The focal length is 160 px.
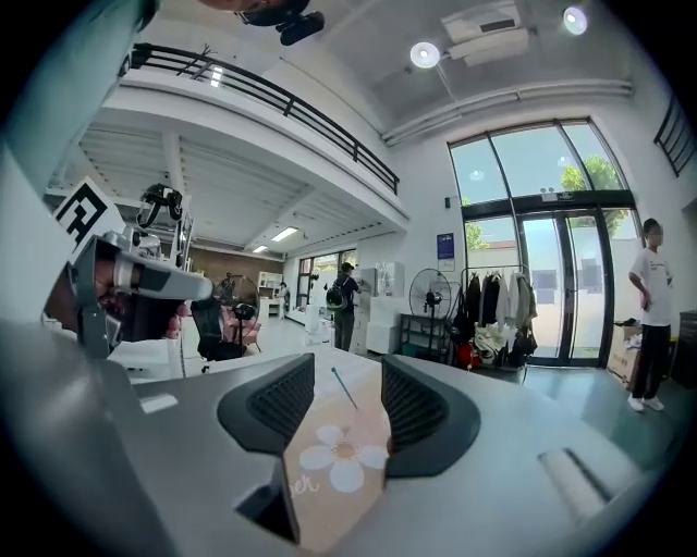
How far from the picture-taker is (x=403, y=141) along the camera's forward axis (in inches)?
130.39

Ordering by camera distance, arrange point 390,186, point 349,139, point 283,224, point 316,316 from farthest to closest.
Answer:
point 316,316
point 283,224
point 390,186
point 349,139

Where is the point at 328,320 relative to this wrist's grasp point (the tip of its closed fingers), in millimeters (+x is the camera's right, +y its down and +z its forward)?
(-577, 1241, 4485)

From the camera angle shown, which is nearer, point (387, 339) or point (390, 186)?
point (387, 339)

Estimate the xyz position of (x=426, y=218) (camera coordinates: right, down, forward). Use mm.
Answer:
(1478, -1096, 2849)

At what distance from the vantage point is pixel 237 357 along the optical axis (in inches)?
63.72

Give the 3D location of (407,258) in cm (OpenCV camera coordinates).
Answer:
(114.1, -33.2, 303.8)

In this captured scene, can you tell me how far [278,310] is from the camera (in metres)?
5.762

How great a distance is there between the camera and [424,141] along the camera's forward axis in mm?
2935

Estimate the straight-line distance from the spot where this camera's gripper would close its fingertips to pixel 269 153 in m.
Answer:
1.926

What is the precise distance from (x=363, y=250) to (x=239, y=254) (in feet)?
15.362

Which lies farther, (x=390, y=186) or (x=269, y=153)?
(x=390, y=186)

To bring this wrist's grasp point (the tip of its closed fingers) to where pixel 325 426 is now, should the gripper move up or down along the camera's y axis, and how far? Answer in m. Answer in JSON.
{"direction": "down", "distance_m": 0.313}

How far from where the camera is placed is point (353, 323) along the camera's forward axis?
286.5 cm

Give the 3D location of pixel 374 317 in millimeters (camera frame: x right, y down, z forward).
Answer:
(464, 760, 2910)

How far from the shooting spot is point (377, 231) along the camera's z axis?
356.6 centimetres

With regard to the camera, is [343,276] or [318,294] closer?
[343,276]

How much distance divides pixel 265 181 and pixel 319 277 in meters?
3.543

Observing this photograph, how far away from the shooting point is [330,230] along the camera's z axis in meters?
4.060

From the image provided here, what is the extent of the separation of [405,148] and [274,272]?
5.893 m

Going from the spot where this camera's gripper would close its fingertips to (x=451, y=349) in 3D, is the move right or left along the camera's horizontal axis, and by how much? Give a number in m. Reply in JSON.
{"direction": "right", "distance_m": 1.513}

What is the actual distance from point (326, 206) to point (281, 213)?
0.881 meters

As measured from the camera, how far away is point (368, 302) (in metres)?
3.152

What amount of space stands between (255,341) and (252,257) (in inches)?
151.45

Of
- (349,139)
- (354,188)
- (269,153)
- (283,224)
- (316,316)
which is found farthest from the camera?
(316,316)

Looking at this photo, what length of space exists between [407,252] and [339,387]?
9.618ft

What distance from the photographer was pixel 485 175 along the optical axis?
7.353 feet
